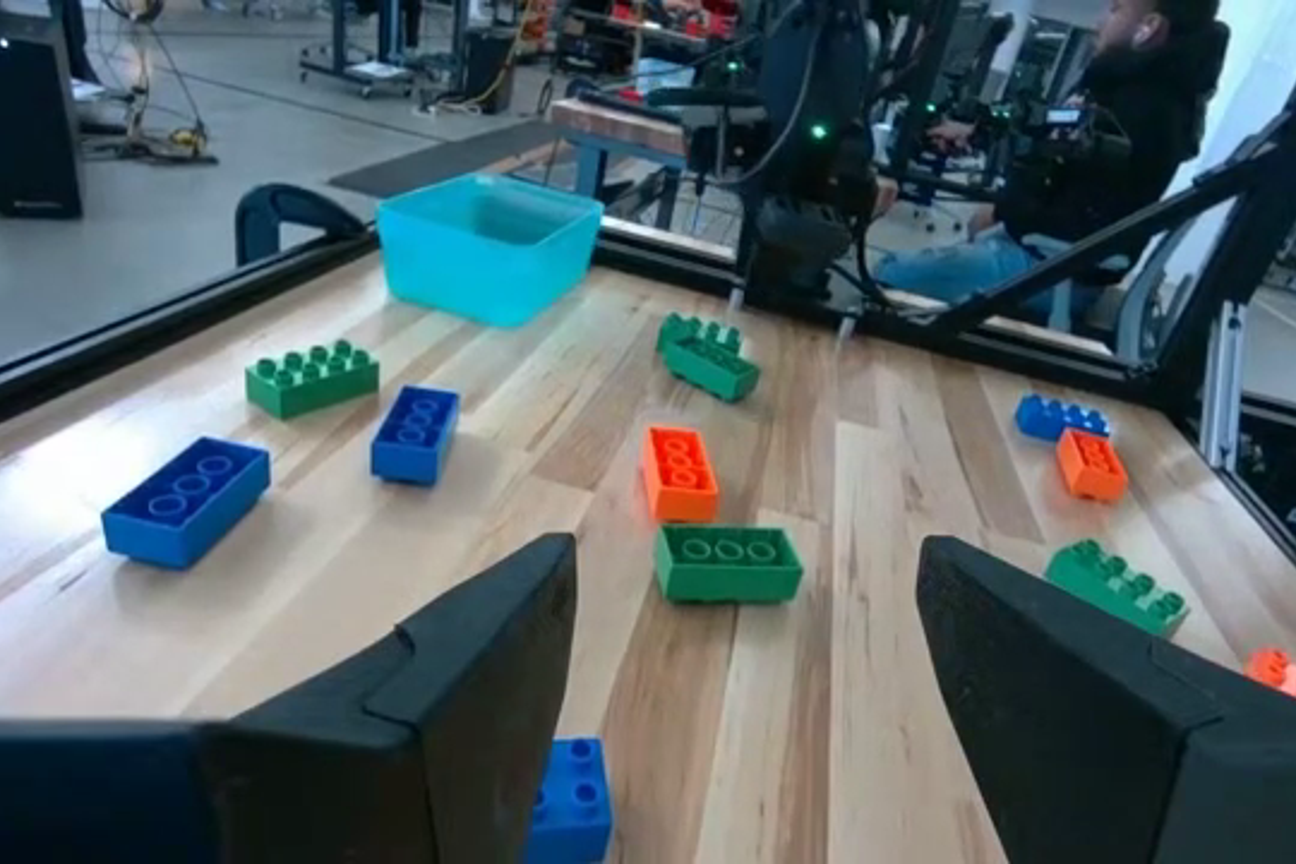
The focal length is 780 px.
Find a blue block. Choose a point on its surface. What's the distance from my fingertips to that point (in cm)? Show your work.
Where the fingertips would meet: at (763, 574), depth ≈ 11.0 cm
Blue block: at (171, 517), depth ≈ 30.8 cm
Ahead = object depth - fingertip depth = 30.8 - 11.0 = 19.8 cm
Right of the fingertips ≈ -21.8 cm
Down from the fingertips ≈ 1.2 cm
Straight-line distance = √(ahead² + right² + down²) = √(19.8² + (-21.8)² + 1.2²) = 29.5 cm
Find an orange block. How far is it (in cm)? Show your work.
Pixel: (678, 471)
Opposite edges: (644, 474), (711, 474)
Size in the image = 711 - 644 = 67 px
Physical size ≈ 3.6 cm
Depth = focal length · physical size / size in the image = 780 · 3.6 / 67 = 41.9 cm
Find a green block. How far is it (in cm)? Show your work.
Pixel: (721, 562)
Opposite edges: (656, 564), (800, 564)
Size in the image = 800 - 656 = 144 px
Physical size ≈ 6.9 cm
Depth = focal length · physical size / size in the image = 780 · 6.9 / 144 = 37.4 cm
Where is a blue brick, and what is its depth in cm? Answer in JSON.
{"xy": [411, 442], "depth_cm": 38.8}
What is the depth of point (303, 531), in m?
0.35
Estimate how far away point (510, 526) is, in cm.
38.4
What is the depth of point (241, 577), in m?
0.32
